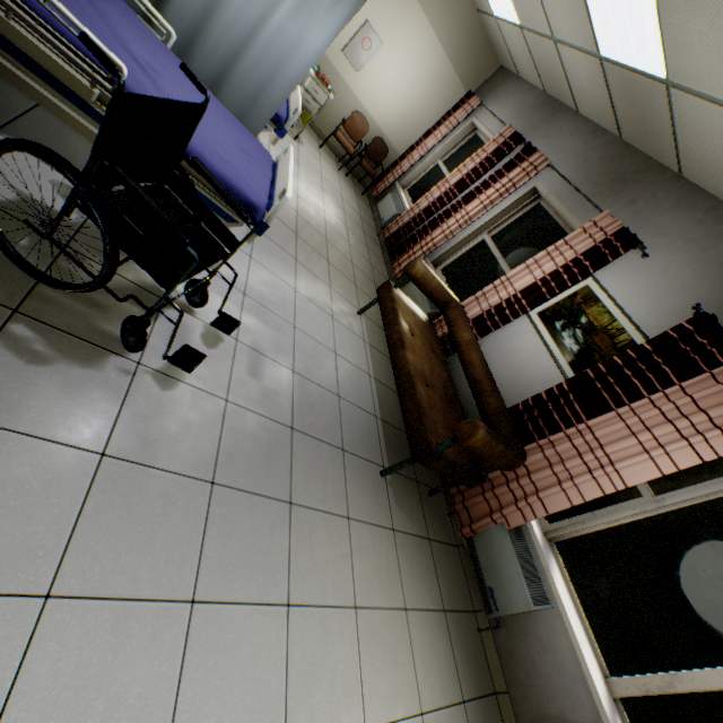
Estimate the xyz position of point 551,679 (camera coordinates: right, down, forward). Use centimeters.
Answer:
(133, 222, 252)

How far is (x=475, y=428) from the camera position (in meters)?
2.49

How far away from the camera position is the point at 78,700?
111cm

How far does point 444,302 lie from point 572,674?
11.0 feet

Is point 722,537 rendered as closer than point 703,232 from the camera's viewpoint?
Yes

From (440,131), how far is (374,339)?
4.93 meters

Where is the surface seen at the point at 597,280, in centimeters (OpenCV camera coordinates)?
(233, -80, 358)

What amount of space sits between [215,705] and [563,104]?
7.04 m

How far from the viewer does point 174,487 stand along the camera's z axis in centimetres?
165

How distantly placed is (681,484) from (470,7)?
7.64 metres

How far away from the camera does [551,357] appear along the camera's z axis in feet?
11.6

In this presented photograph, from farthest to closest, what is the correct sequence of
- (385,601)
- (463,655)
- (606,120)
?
(606,120) > (463,655) > (385,601)

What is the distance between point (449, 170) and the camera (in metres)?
6.62

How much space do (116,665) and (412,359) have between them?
8.68 ft

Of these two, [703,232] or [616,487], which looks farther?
[703,232]

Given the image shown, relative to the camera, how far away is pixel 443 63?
658 cm

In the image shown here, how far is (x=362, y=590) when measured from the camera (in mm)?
2195

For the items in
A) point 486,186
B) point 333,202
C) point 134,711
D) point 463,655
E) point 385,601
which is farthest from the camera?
point 333,202

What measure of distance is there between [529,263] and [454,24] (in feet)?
17.0

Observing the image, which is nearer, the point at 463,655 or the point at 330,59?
the point at 463,655

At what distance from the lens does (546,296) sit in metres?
3.77

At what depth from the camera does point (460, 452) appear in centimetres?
303

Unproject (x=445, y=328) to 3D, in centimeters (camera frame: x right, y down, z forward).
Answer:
(104, -41, 445)
